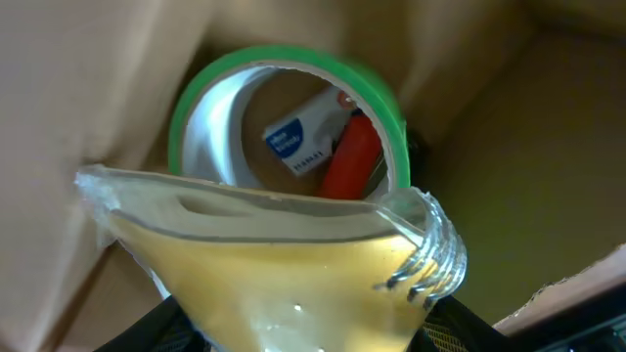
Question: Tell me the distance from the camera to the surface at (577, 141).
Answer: 11.5 centimetres

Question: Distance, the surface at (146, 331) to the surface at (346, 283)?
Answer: 4.1 centimetres

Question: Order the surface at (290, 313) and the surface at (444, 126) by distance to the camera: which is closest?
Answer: The surface at (290, 313)

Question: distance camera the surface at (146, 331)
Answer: 6.1 centimetres

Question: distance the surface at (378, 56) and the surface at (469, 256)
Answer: 10.1 centimetres

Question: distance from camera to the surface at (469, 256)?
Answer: 13.1 centimetres

